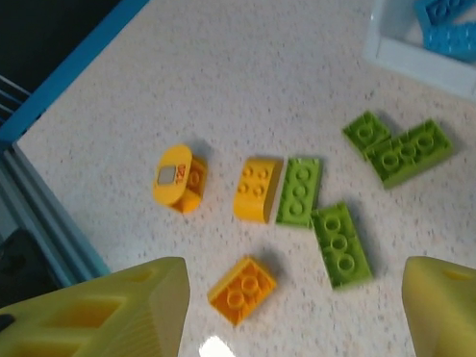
If this photo were cut into a left photo and a right photo, which one, left or right, would the lime-green studded plastic brick at <343, 257> mostly fit into?
right
To approach the lime-green studded plastic brick at <343, 257>, should a gripper at the image's centre head right or left in the picture?
right
Which way, right or left, should you tell someone standing behind the camera and facing the same way to turn so the green lego at <399, 158> is straight ahead?
right
Could the gripper sweep through the whole left half of the photo and hit the green lego at <399, 158>?
no
